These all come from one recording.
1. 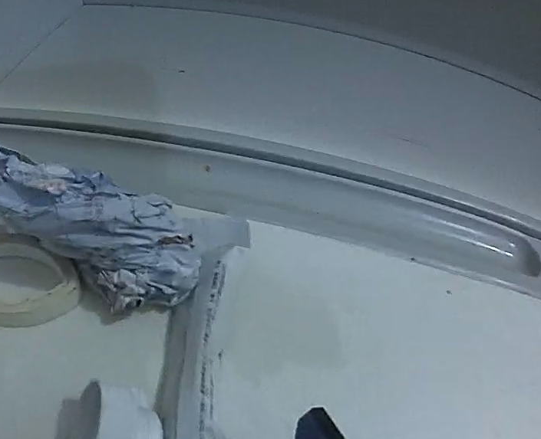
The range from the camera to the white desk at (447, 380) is 6.5 inches.
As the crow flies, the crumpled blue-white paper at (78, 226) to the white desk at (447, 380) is 5.7 inches.
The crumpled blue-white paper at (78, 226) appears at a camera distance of 5.6 inches.
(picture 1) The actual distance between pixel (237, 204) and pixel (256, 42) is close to 6.3 inches.
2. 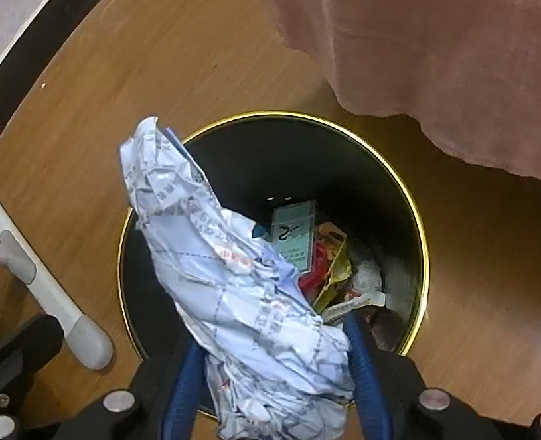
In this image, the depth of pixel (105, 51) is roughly 28.3 inches.
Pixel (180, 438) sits 3.1 inches from the camera.
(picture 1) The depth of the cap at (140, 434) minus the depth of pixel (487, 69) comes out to -8.9 inches.
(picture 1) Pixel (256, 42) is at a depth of 12.5 inches.
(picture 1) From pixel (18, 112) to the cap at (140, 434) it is 8.0 inches.
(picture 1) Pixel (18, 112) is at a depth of 9.3 inches.
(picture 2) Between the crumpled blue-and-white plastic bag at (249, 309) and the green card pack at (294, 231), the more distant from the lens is the green card pack.
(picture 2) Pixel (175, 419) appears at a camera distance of 3.0 inches.
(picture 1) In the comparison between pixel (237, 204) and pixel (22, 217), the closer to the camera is pixel (22, 217).
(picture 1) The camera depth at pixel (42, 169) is 5.8 inches.
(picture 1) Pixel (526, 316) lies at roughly 7.6 inches from the camera.
